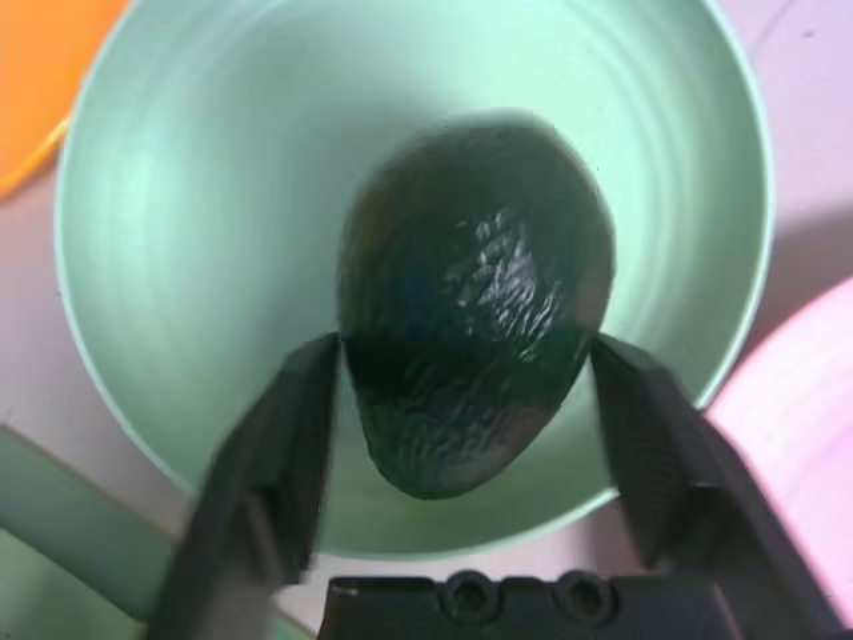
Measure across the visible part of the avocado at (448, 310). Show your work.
Real size ≈ 6.3 cm
Edge pixels: (342, 332), (613, 278)
Apparent size = √((613 - 342)² + (332 - 278)²) = 276 px
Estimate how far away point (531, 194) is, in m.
0.11
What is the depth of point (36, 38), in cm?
18.5
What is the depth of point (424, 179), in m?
0.11
